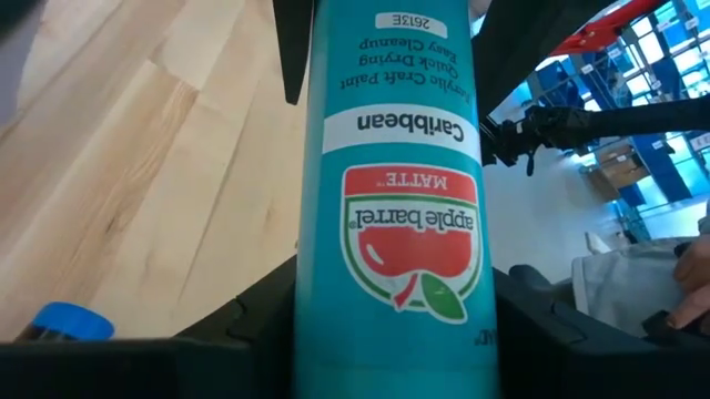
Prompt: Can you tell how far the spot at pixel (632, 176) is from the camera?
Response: 179.2 inches

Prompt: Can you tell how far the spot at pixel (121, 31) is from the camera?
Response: 10.9 inches

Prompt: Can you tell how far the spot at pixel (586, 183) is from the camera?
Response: 210.4 inches

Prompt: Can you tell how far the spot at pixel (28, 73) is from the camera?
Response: 8.7 inches

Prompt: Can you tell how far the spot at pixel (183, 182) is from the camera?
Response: 10.4 inches

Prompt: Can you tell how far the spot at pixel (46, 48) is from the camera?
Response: 9.2 inches

